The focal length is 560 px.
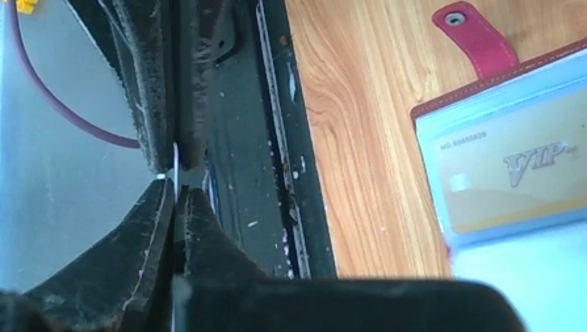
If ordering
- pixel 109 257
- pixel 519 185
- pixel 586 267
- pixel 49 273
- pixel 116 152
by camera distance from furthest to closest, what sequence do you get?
pixel 49 273, pixel 116 152, pixel 519 185, pixel 586 267, pixel 109 257

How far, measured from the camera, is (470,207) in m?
0.311

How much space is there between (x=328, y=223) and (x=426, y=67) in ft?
0.376

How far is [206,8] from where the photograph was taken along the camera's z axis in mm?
132

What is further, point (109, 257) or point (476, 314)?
point (109, 257)

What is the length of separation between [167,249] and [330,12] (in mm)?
326

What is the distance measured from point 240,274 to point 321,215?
301 mm

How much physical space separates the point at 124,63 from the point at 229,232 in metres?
0.303

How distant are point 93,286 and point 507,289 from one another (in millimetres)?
256

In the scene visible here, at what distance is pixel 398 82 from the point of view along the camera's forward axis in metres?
0.359

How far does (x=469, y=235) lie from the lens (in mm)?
311

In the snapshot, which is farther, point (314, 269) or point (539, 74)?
point (314, 269)

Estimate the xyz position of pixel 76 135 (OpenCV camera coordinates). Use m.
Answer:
(-0.240, -0.033, 0.595)

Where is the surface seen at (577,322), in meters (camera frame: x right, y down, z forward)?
(0.120, 0.066, 0.269)

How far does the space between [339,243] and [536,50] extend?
0.157m

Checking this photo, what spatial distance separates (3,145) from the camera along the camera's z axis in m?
0.723

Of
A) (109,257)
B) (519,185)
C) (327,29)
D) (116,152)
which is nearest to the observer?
(109,257)

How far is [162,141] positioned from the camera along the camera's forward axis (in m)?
0.144

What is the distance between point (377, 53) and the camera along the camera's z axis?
37.1 cm

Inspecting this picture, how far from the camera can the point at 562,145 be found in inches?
11.40

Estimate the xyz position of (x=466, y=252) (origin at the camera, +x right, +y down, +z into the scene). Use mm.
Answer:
(87, 44, 311)

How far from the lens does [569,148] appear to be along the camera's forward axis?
288 mm

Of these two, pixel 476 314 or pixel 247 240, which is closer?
pixel 476 314
